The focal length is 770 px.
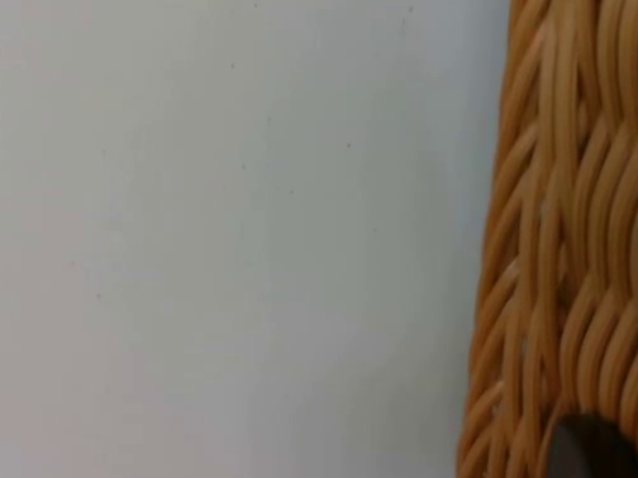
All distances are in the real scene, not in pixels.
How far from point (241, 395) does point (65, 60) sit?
0.108 m

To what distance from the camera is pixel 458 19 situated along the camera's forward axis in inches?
10.23

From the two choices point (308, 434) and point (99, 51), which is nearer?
point (99, 51)

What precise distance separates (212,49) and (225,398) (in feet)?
0.336

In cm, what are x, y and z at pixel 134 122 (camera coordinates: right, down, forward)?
(-4.9, -3.1, 20.9)

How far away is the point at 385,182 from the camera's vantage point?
0.254 m

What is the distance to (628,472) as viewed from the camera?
0.302 feet

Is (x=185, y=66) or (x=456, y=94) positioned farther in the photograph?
(x=456, y=94)

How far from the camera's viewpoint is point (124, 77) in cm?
20.6

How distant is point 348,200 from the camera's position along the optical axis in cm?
24.8

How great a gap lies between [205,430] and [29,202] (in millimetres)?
84

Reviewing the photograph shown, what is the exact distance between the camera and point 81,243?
20.7cm

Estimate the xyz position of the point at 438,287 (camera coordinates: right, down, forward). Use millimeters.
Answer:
(42, 17, 273)

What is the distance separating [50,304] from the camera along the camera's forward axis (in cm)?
20.5

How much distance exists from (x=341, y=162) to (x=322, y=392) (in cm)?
7.5

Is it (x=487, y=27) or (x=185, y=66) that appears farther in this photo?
(x=487, y=27)

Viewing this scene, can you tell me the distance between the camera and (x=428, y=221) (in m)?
0.266
